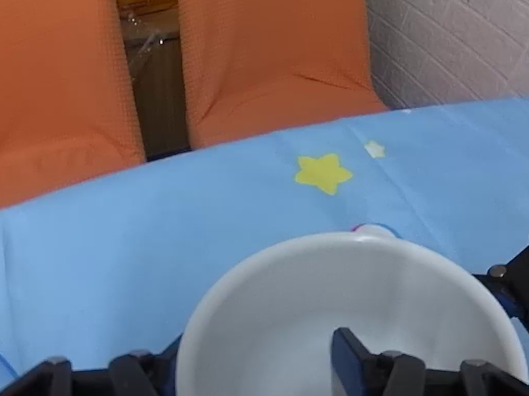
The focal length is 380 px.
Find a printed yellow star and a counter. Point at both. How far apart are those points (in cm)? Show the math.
Printed yellow star: pixel (323, 172), depth ~ 24.7 cm
Counter: pixel (114, 236), depth ~ 19.8 cm
Gap in the image plane ~ 12.7 cm
Depth gap = 24.7 - 19.8 = 4.9 cm
Distance = sqrt(gap in the image plane**2 + depth gap**2) = sqrt(12.7**2 + 4.9**2) = 13.6 cm
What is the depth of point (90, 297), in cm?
17.7
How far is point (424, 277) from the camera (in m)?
0.140
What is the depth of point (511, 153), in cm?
30.4
